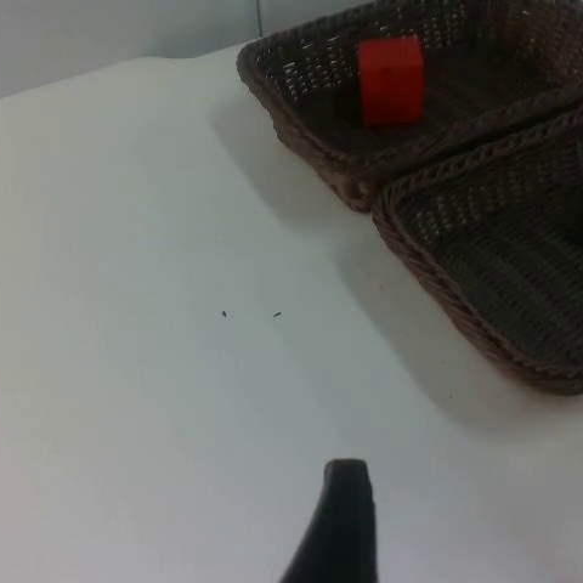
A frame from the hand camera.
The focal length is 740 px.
- Teleop here, how wide is the red cube at column 391, row 61 so I can set the jaws (centimeters)? Roughly is fine. Leave out the unit.
= 5
- What's the camera's distance to the red cube at column 391, row 61 (centimeters)? Roughly is fine. Leave out the unit.
= 58
- I want to know how far the brown wicker basket at column 507, row 61 is from the red cube at column 391, row 61. Answer in centimeters. Roughly is fine. Leave out the unit.
= 15
